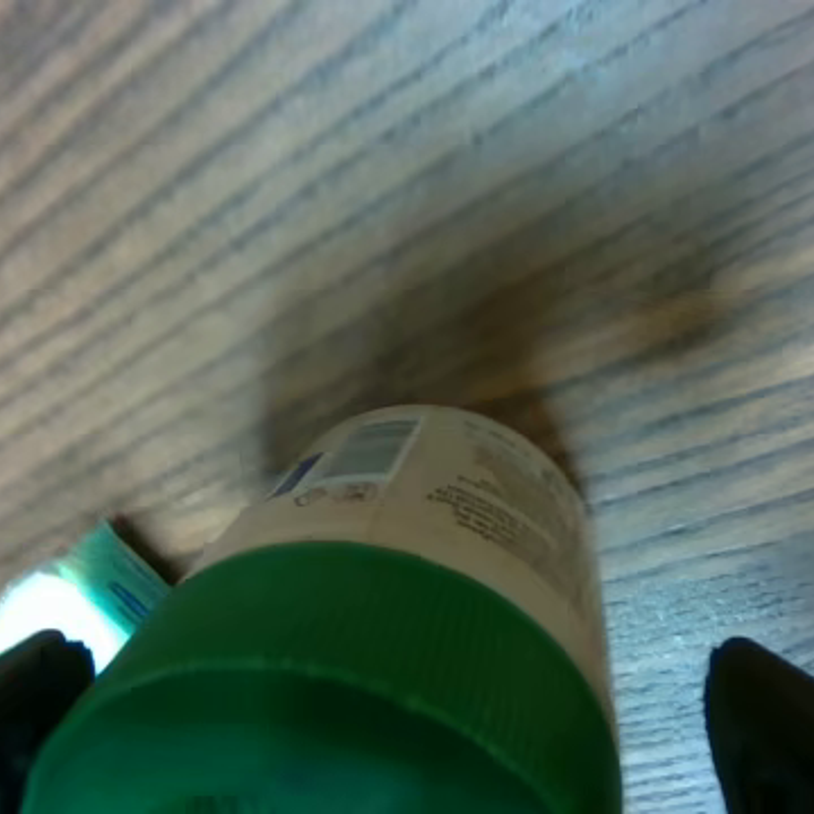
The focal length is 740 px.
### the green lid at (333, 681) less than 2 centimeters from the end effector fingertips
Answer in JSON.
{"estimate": false}

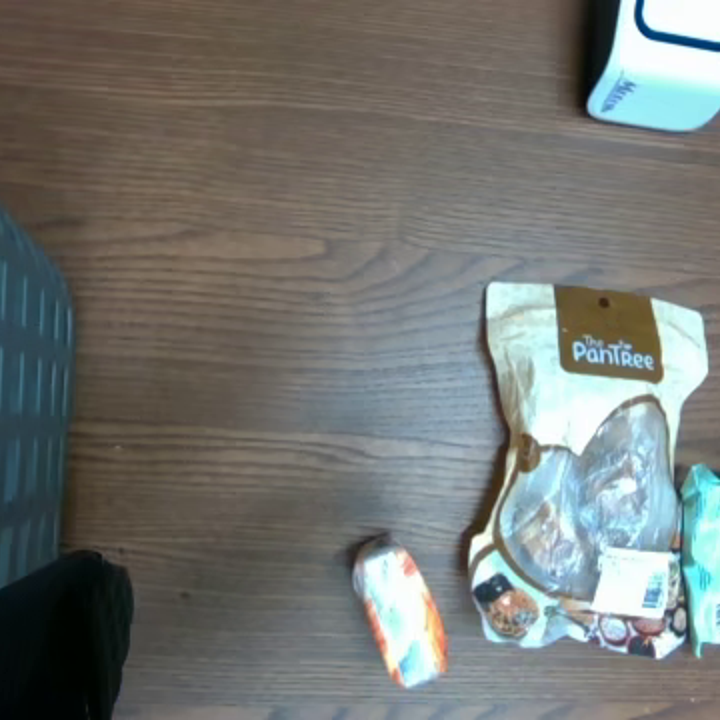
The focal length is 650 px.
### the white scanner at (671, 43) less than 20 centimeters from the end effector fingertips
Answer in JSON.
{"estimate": false}

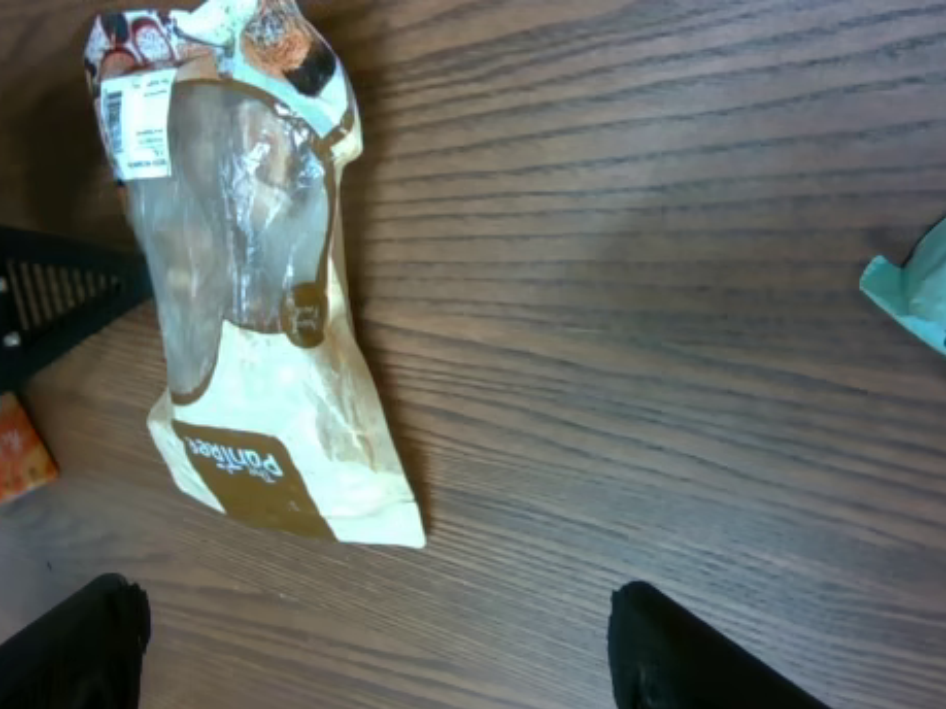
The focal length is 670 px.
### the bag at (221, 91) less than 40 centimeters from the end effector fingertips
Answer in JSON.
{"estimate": true}

